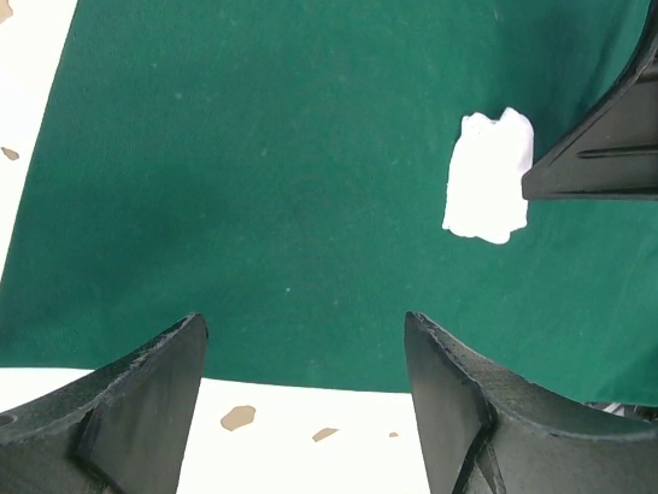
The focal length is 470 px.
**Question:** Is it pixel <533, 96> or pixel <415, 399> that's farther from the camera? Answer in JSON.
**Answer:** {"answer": "pixel <533, 96>"}

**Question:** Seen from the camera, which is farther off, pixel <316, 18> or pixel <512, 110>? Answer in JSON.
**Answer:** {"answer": "pixel <512, 110>"}

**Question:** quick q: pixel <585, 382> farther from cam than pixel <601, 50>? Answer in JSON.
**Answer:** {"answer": true}

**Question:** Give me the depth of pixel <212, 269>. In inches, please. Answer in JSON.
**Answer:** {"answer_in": 8.4}

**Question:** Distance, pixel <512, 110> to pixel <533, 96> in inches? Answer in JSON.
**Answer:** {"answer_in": 0.9}

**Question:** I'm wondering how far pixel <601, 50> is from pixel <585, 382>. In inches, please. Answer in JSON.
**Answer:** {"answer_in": 10.8}

